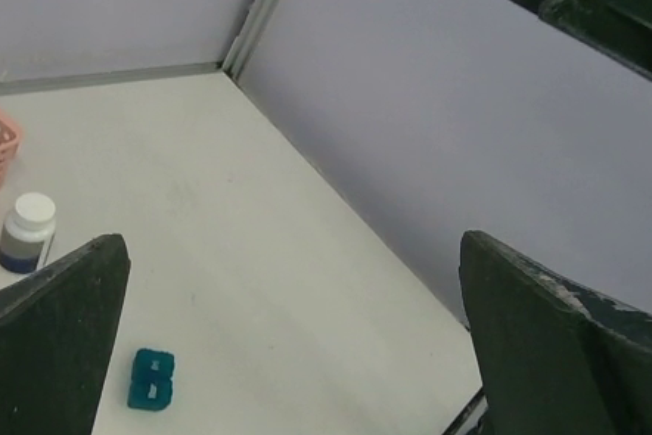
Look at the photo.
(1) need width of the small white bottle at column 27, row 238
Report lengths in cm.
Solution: It measures about 4.7cm.
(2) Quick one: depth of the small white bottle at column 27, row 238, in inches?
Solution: It's 22.5in away.
